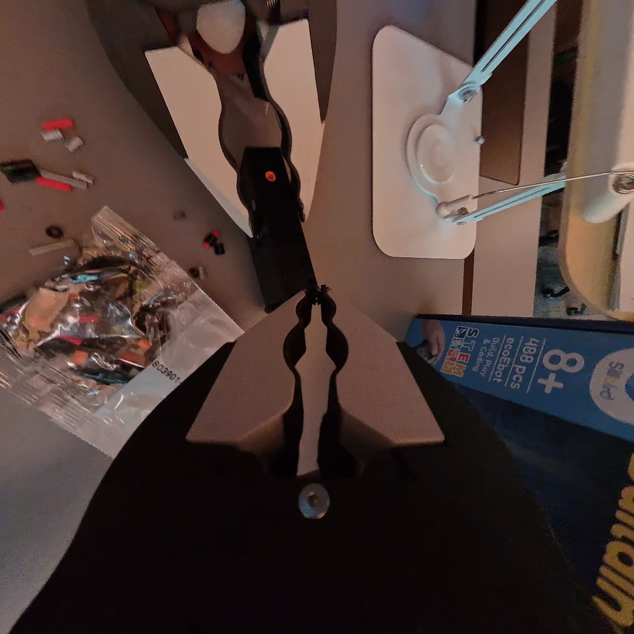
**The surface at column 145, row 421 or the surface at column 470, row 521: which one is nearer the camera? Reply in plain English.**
Between the surface at column 145, row 421 and the surface at column 470, row 521, the one more in the foreground is the surface at column 470, row 521.

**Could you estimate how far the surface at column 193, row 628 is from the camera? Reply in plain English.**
The photo places the surface at column 193, row 628 at a depth of 36 mm.

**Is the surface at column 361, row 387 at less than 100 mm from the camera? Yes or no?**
Yes.

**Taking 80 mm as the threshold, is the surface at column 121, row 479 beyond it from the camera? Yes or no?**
No.

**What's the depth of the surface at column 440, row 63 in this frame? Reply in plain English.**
The surface at column 440, row 63 has a depth from the camera of 299 mm.

